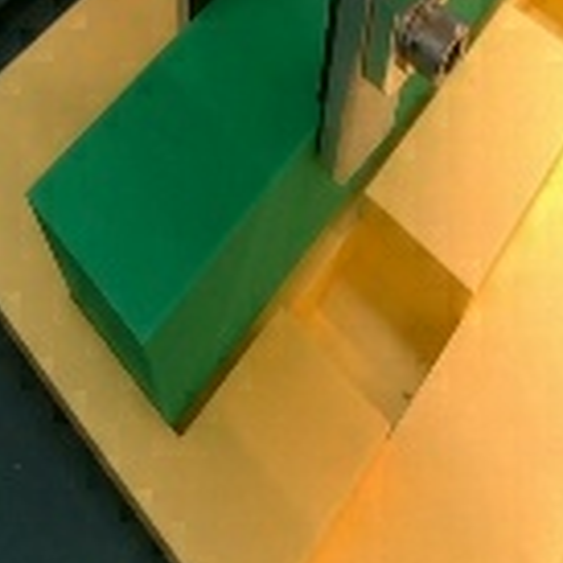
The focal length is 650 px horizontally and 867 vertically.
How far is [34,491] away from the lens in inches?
7.54

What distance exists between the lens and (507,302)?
16.8cm

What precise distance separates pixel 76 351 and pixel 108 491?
5.3 cm

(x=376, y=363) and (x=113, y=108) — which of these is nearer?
(x=113, y=108)

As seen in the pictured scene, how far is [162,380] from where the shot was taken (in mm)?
129

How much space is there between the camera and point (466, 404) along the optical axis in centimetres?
15.8

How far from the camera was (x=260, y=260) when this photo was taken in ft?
0.464

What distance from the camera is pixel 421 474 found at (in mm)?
152

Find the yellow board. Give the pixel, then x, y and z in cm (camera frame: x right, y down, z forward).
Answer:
(482,495), at (4.5, 3.5, 15.1)

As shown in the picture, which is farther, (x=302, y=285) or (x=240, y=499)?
(x=302, y=285)

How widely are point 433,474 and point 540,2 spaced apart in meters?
0.136

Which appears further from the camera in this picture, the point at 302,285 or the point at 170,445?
the point at 302,285

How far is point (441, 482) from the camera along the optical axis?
0.152 m

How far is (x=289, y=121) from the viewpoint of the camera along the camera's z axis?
0.428 ft

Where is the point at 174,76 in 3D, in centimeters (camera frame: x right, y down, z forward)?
(-2.3, -3.3, 13.3)

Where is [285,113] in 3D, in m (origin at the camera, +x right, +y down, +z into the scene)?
(0.001, -0.026, 0.131)

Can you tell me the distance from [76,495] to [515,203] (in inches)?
5.43

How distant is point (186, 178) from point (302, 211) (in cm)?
3.1
